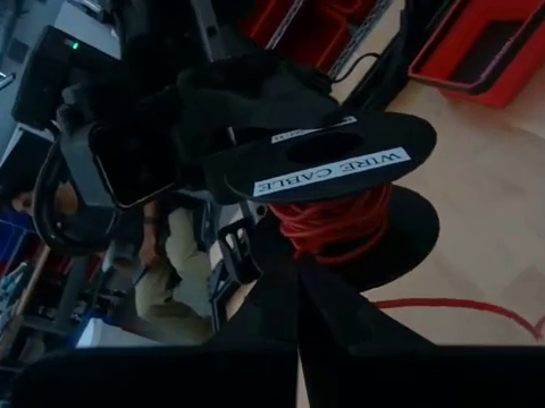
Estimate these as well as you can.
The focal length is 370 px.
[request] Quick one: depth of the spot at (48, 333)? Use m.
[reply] 3.186 metres
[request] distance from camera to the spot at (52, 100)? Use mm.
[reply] 220 millimetres
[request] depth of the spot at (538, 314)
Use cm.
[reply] 26.8 centimetres
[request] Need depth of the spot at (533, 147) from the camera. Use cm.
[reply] 32.3 centimetres
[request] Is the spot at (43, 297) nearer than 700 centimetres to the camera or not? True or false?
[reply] true
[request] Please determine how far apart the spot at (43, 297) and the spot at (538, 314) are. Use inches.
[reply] 155.9 inches
